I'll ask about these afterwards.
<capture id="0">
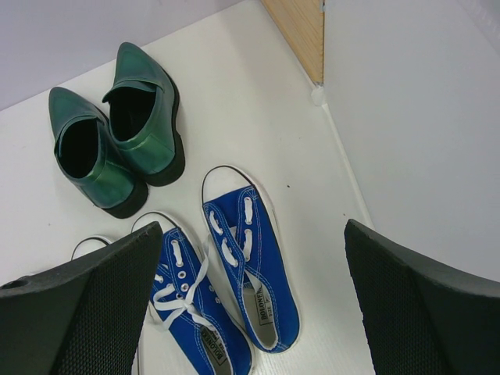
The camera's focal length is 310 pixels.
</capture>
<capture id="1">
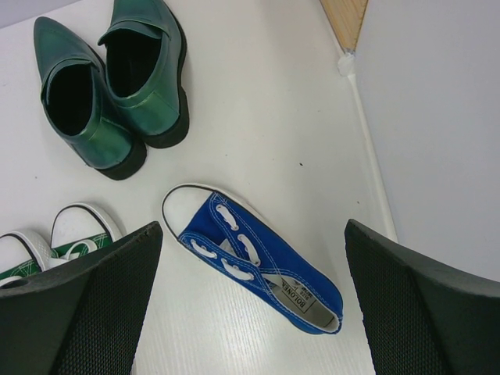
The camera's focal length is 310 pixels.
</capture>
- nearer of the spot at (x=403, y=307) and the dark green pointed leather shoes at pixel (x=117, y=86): The spot at (x=403, y=307).
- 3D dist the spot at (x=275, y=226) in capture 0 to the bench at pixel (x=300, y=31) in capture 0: 11.4 inches.
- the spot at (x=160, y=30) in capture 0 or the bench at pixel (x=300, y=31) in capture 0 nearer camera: The bench at pixel (x=300, y=31) in capture 0.
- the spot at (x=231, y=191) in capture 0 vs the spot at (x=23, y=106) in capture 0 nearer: The spot at (x=231, y=191) in capture 0.
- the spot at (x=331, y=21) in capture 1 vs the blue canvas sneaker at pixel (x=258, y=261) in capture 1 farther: The spot at (x=331, y=21) in capture 1.
